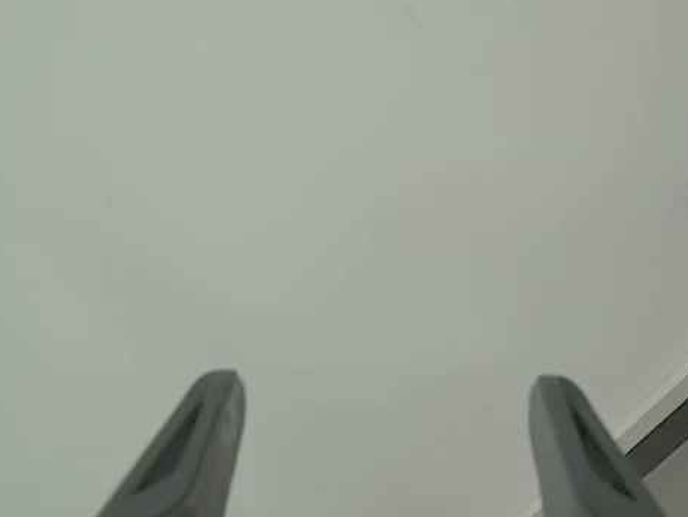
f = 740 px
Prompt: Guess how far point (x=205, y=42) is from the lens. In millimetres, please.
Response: About 600 mm.

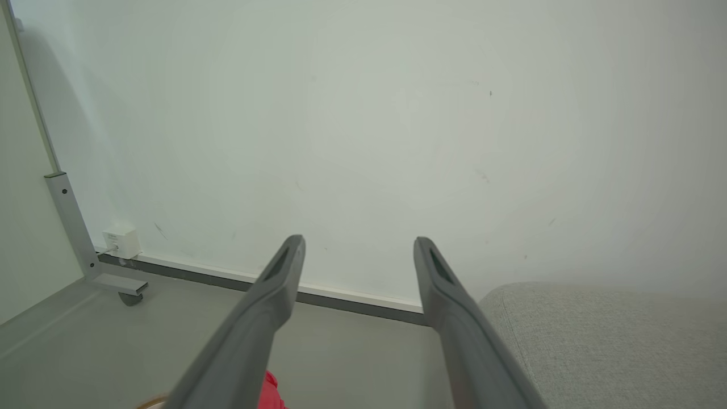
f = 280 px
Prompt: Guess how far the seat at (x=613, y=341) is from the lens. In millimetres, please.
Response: About 288 mm.

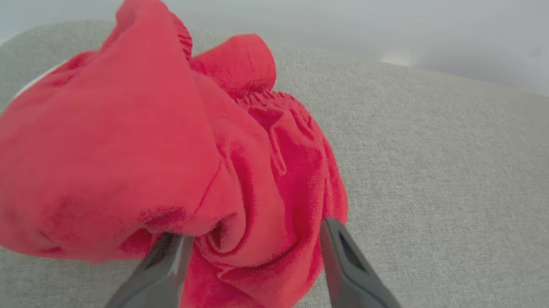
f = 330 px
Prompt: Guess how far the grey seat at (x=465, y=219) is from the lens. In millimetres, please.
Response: About 192 mm.

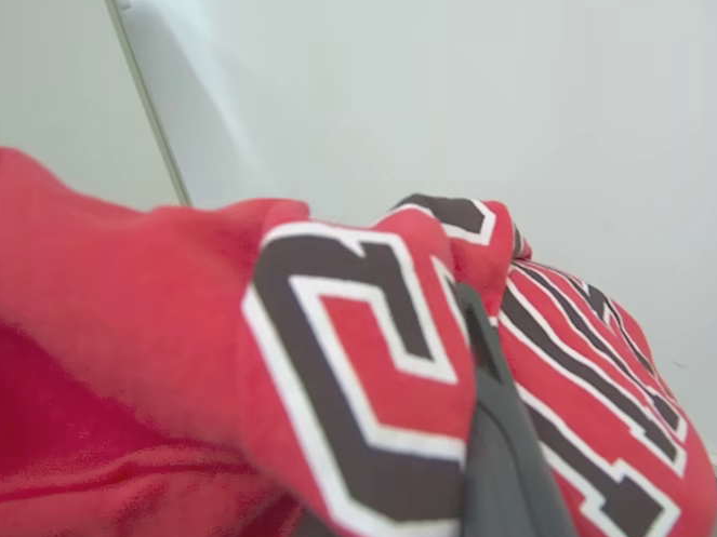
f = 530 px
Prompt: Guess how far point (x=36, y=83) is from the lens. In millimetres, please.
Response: About 692 mm.

